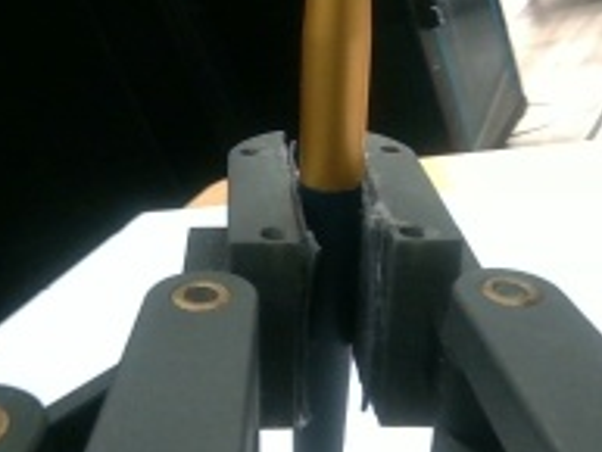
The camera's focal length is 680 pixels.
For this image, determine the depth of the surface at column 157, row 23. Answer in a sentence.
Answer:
In this image, the depth of the surface at column 157, row 23 is roughly 144.8 centimeters.
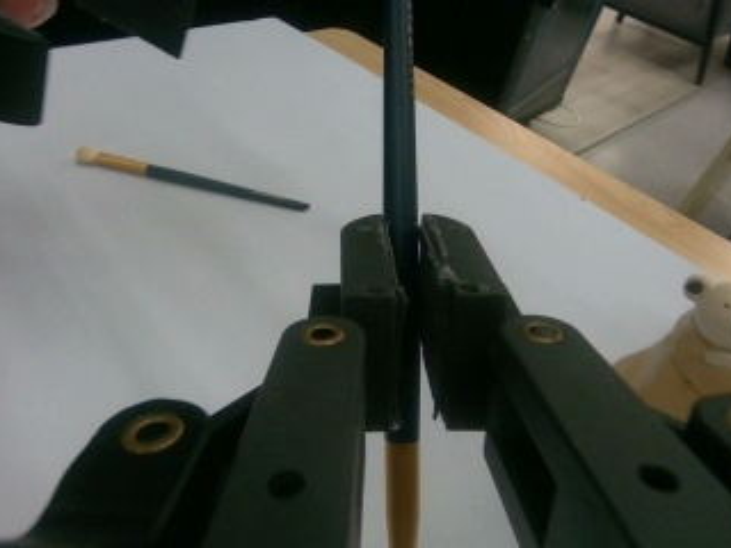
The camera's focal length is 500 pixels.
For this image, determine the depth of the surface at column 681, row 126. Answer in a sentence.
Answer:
In this image, the depth of the surface at column 681, row 126 is roughly 228.4 centimeters.
